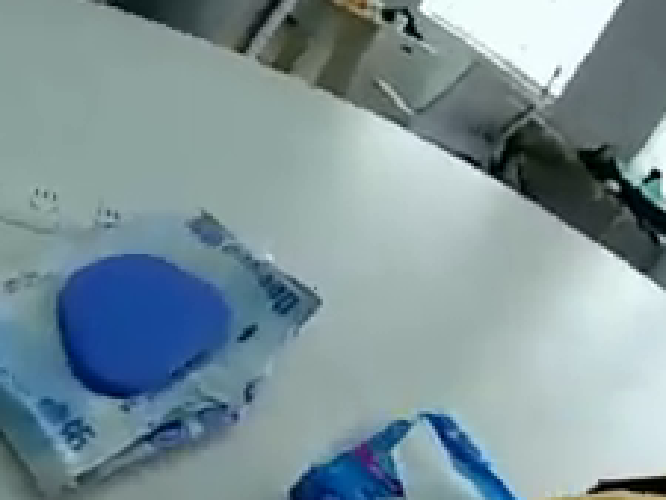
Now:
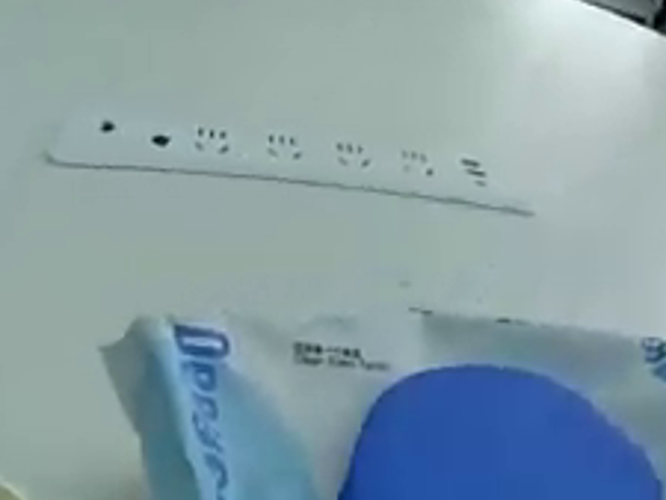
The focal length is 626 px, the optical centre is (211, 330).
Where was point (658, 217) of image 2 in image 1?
[402, 323]
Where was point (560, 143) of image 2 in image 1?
[323, 251]
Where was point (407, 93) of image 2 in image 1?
[191, 189]
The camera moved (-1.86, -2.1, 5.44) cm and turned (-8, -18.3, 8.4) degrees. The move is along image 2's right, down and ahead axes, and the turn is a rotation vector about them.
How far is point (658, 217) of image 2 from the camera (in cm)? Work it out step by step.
Match in image 1: (402, 323)
Lens distortion: too large to triangulate
Estimated depth ≈ 31.8 cm
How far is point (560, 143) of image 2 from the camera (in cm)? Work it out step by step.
Match in image 1: (323, 251)
Lens distortion: too large to triangulate
Estimated depth ≈ 35.4 cm
